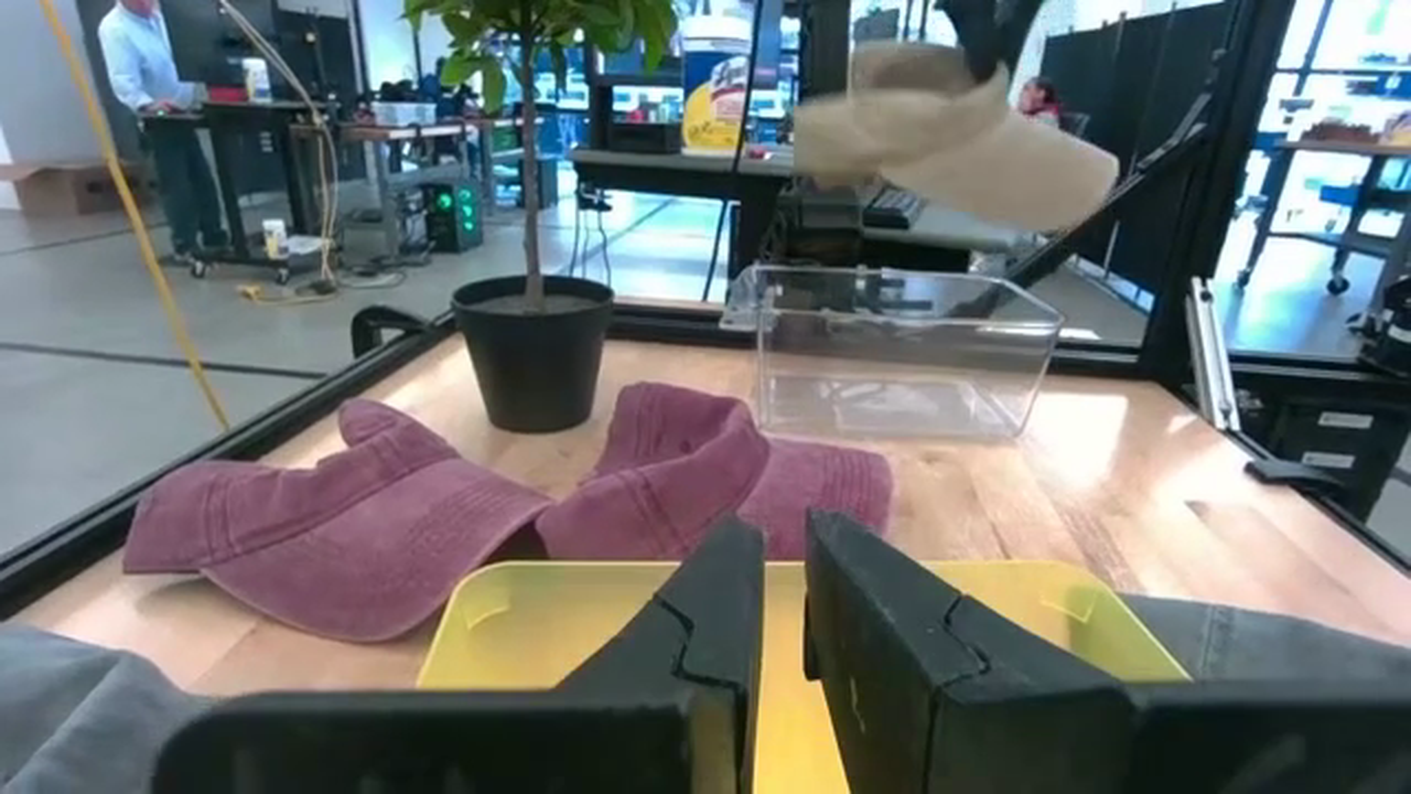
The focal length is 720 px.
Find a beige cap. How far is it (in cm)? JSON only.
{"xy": [922, 129], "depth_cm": 43.7}
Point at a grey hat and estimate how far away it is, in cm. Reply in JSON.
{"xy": [95, 706], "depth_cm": 22.4}
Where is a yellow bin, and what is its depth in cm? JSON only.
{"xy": [532, 616], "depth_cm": 29.5}
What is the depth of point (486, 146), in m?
5.106
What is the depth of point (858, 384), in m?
0.498
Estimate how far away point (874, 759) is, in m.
0.077
